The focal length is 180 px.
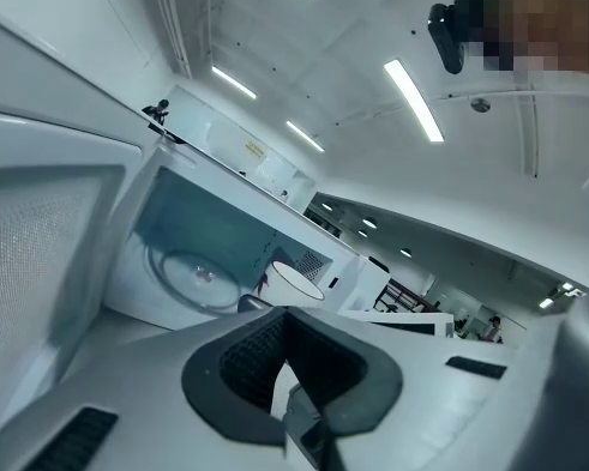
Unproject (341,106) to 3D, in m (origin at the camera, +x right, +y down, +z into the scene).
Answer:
(1.106, -2.949, 3.514)

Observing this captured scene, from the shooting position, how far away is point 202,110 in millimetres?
3988

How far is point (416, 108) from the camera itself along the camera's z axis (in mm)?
1569

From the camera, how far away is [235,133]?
0.663 ft

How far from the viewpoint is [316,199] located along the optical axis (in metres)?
5.71

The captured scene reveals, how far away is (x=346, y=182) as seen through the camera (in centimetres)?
468.0

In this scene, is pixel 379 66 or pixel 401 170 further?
pixel 401 170

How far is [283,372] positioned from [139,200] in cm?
34.7

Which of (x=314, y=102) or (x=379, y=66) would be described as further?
(x=314, y=102)

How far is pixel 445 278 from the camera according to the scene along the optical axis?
13.356 feet

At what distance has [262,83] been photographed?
404.1 cm

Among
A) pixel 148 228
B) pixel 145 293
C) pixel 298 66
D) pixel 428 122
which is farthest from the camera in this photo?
pixel 298 66

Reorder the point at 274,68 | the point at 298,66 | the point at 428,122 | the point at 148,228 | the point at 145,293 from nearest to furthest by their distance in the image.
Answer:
the point at 145,293 < the point at 148,228 < the point at 428,122 < the point at 298,66 < the point at 274,68

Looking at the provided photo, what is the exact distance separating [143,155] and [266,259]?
37.7 centimetres

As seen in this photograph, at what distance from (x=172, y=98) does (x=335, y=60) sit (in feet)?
13.99

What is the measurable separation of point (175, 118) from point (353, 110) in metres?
4.55

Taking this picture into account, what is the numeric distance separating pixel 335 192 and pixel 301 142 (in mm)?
1995

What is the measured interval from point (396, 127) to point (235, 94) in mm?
4431

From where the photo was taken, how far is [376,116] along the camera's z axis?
3.14 meters

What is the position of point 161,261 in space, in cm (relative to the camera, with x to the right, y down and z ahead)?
(-24.3, 5.2, 28.6)

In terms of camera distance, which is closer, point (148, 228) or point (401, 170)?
point (148, 228)

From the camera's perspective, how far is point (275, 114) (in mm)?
4772

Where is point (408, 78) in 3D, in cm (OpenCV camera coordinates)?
(117.6, -155.1, 127.8)
